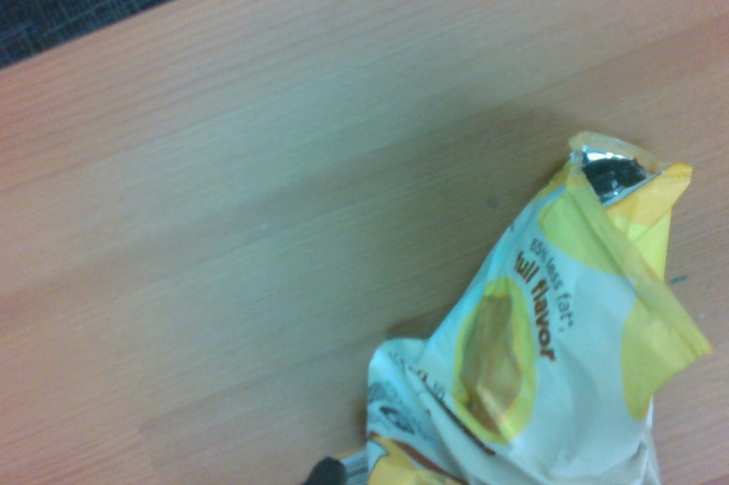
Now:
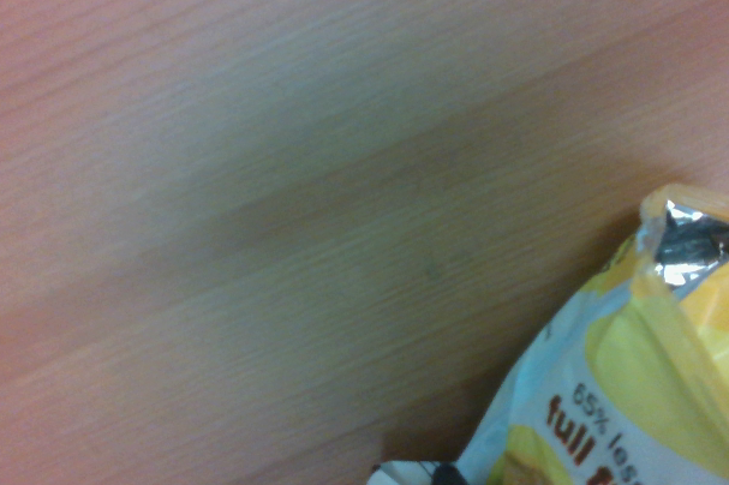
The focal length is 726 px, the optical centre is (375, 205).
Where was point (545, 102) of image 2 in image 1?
[570, 101]
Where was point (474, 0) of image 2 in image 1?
[531, 40]
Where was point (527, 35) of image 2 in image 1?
[561, 61]
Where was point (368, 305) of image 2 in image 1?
[456, 221]
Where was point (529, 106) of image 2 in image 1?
[560, 103]
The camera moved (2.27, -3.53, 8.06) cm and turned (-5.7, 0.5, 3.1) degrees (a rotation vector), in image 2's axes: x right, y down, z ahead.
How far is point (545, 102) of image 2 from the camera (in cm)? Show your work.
In image 1: (570, 101)
Lens distortion: small
Without the rotation = (570, 101) rotated by (5.7, -0.5, -3.1) degrees = (559, 16)
Parallax in y = 16 − 102 = -86 px
Pixels from centre = 16 − 205 = -189 px
Depth = (focal length × move down − pixels from centre × move ahead) ÷ parallax = (726 × (-3.53) − (-189) × 8.06) ÷ (-86) = (-2562.78 − (-1523.34)) ÷ (-86) = -1039.44 ÷ (-86) = 12.1 cm
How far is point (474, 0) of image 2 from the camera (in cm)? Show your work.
In image 1: (531, 40)
Lens distortion: small
Without the rotation = (531, 40) rotated by (5.7, -0.5, -3.1) degrees = (517, -46)
Parallax in y = -46 − 0 = -46 px
Pixels from centre = -46 − 205 = -251 px
Depth = (focal length × move down − pixels from centre × move ahead) ÷ parallax = (726 × (-3.53) − (-251) × 8.06) ÷ (-46) = (-2562.78 − (-2023.06)) ÷ (-46) = -539.72 ÷ (-46) = 11.7 cm
